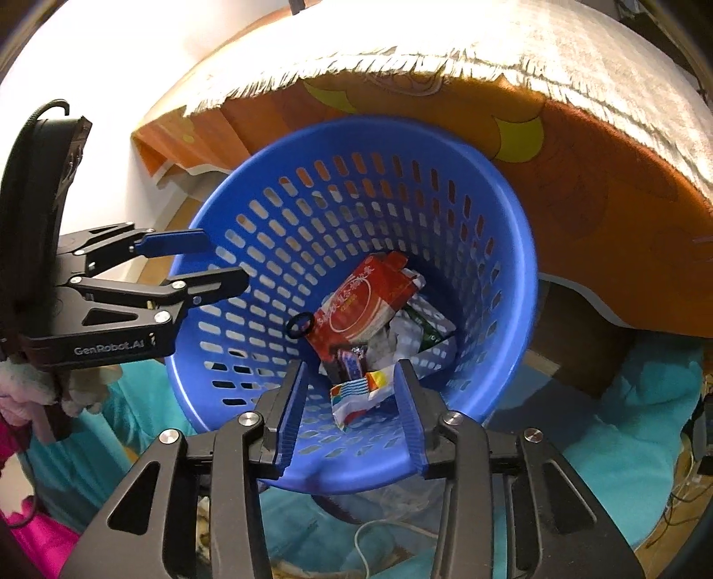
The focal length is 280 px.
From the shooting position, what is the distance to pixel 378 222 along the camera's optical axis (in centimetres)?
29.3

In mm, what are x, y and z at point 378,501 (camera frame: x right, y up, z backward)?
(36, -275, -291)

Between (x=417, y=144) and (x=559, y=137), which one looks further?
(x=417, y=144)

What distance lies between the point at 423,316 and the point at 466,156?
22.8 cm

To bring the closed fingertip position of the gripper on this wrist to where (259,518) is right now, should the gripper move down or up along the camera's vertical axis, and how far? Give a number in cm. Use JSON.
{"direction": "down", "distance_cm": 1.7}

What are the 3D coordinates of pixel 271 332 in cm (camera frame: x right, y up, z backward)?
(-8.9, -4.0, -29.4)

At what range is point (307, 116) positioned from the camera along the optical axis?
193mm

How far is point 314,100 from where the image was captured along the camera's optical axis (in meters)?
0.17

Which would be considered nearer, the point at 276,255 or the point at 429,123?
the point at 429,123

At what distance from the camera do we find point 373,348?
29.4 centimetres

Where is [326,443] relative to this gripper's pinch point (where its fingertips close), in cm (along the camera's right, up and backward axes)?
(-1.8, -6.6, -4.1)

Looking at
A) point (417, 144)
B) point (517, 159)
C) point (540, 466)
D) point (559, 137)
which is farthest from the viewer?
point (417, 144)

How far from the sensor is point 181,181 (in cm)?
69.1

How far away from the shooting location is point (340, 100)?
16.1 centimetres

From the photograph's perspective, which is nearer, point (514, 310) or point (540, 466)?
point (540, 466)

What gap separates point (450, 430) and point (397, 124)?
0.18 metres

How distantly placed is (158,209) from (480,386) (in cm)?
91.8

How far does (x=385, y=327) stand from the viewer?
11.71 inches

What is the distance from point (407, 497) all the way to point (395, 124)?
400 mm

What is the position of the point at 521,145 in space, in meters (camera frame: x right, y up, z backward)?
(0.095, 0.084, -0.114)

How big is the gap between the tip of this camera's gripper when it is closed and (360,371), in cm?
16.4

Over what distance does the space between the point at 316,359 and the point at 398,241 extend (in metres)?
0.18

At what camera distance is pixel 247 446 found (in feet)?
0.22

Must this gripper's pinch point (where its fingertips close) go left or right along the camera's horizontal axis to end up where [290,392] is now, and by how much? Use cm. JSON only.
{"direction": "left", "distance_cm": 2.3}

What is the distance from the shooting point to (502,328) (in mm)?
110

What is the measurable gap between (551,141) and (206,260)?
26.3 centimetres

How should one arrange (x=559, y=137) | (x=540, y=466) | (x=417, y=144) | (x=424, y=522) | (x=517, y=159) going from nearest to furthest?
(x=540, y=466) < (x=559, y=137) < (x=517, y=159) < (x=417, y=144) < (x=424, y=522)
